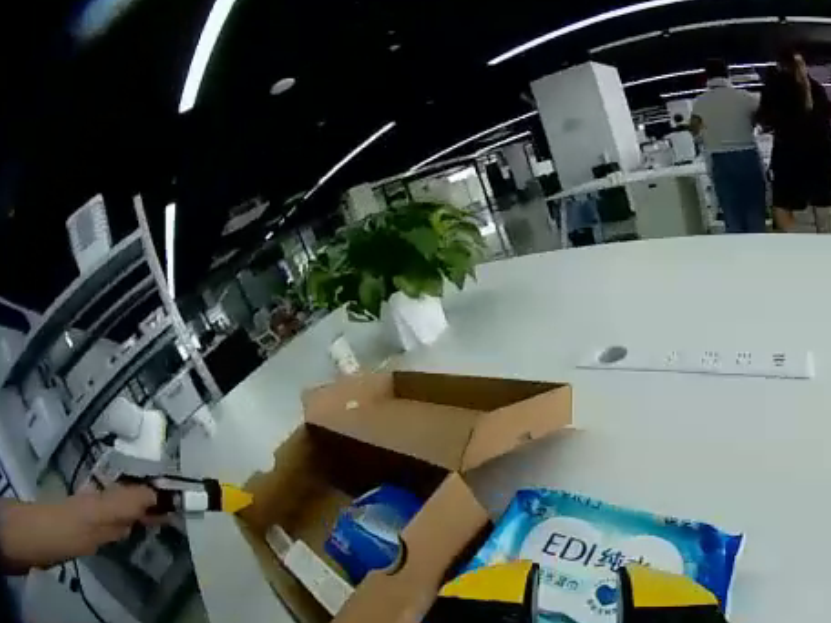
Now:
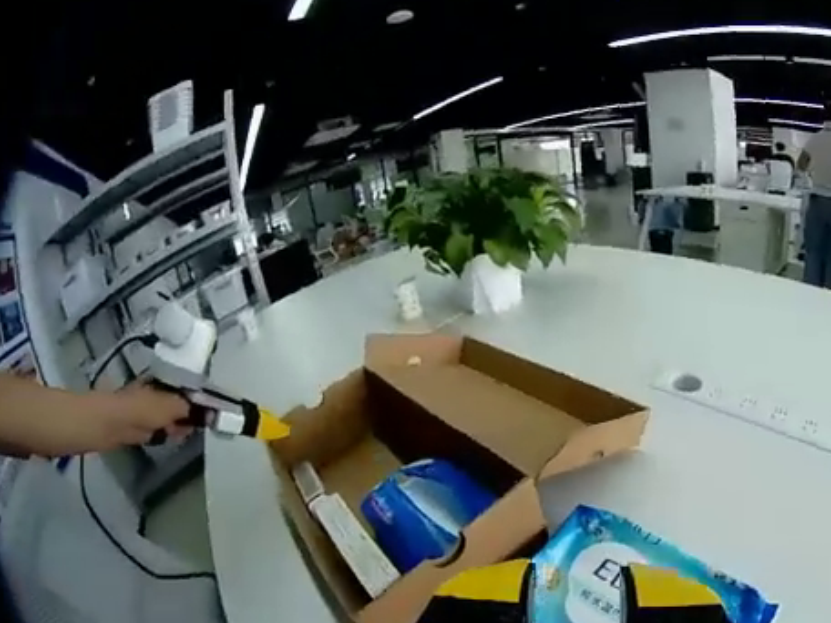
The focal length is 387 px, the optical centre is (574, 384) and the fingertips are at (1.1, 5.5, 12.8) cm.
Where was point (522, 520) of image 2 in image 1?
[459, 514]
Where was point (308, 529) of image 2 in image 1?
[282, 582]
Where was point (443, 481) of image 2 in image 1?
[389, 503]
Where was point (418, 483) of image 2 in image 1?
[369, 512]
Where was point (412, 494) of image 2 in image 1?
[365, 522]
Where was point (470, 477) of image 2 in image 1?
[410, 492]
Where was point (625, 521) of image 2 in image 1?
[565, 494]
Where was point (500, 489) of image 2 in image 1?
[429, 490]
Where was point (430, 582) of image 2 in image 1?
[387, 589]
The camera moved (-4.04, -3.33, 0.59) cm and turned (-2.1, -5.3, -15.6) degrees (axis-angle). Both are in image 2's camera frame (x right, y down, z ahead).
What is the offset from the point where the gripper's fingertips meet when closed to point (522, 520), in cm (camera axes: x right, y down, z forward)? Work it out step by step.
Same point in image 1: (459, 514)
Lens distortion: small
With the camera's turn undone = (459, 514) rotated by (2.1, 5.3, 15.6) degrees = (470, 466)
Parallax in y = 466 - 520 = -54 px
Pixels from centre = 466 - 384 = 82 px
Depth = (focal length * move down - pixels from centre * move ahead) / parallax = (387 * (-3.33) - 82 * 0.59) / (-54) = (-1288.71 - 48.38) / (-54) = -1337.09 / (-54) = 24.8 cm
Right of the camera ~ -3.5 cm
Down from the camera ~ 9.2 cm
From the fingertips = (right, down, depth) - fingertips = (-3.5, 9.2, 24.8) - (1.1, 5.5, 12.8) = (-4.6, 3.7, 12.0) cm
Between the fingers? no
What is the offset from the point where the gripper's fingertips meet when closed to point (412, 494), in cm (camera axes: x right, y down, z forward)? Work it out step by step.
Same point in image 1: (365, 522)
Lens distortion: large, but it has little effect on this depth
With the camera's turn undone = (365, 522) rotated by (2.1, 5.3, 15.6) degrees = (385, 447)
Parallax in y = 447 - 494 = -47 px
Pixels from centre = 447 - 384 = 63 px
Depth = (focal length * move down - pixels from centre * move ahead) / parallax = (387 * (-3.33) - 63 * 0.59) / (-47) = (-1288.71 - 37.17) / (-47) = -1325.88 / (-47) = 28.2 cm
Right of the camera ~ -13.0 cm
Down from the camera ~ 8.9 cm
From the fingertips = (right, down, depth) - fingertips = (-13.0, 8.9, 28.2) - (1.1, 5.5, 12.8) = (-14.1, 3.4, 15.4) cm
Between the fingers? no
